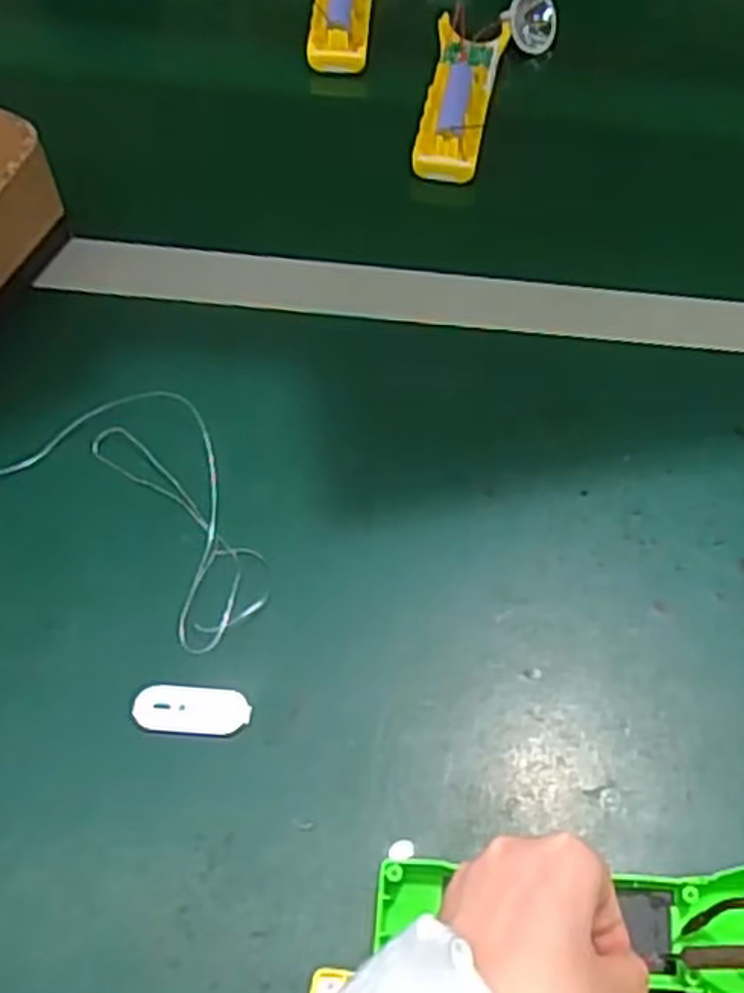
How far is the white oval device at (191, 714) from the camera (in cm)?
41.6
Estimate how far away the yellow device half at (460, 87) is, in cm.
66.3
